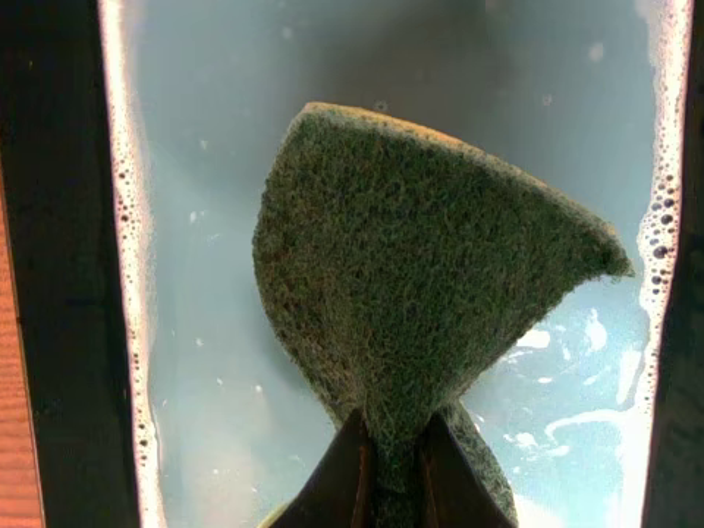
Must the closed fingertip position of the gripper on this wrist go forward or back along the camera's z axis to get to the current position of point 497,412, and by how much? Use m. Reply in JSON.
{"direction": "forward", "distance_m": 0.064}

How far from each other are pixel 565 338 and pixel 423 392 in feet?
0.29

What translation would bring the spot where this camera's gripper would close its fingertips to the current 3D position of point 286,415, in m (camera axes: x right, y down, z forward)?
(-0.030, 0.019, 0.074)

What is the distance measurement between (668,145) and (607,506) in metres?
0.12

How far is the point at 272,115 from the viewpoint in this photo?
15.3 centimetres

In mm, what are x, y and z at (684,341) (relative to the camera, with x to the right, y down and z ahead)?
(106, 25, 143)

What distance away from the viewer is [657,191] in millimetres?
139

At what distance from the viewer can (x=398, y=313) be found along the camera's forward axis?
8.3 centimetres

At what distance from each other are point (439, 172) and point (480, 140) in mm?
70

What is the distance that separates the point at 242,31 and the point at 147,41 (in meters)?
0.03

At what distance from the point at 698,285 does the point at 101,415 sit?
19.2 centimetres

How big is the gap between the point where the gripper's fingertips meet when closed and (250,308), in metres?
0.08

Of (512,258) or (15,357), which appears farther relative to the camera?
(15,357)

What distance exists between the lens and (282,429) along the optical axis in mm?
170

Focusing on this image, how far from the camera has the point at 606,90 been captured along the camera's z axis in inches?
5.44

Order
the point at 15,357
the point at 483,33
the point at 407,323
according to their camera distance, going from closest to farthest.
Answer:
the point at 407,323 < the point at 483,33 < the point at 15,357

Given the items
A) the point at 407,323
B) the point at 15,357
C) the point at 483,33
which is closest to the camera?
the point at 407,323

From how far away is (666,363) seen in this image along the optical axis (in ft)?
0.48

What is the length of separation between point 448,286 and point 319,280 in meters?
0.02

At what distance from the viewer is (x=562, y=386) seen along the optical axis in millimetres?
154

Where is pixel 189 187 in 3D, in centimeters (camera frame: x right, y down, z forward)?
(-5.3, -2.5, 16.1)

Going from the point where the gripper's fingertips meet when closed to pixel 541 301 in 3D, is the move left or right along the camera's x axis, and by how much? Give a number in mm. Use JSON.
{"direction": "right", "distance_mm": 28}

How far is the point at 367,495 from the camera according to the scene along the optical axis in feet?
0.23

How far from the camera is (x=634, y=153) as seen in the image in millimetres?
139

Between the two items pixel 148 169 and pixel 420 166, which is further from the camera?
pixel 148 169

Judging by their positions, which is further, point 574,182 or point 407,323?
point 574,182

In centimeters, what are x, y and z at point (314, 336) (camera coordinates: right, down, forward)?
(-0.7, 1.4, 9.2)
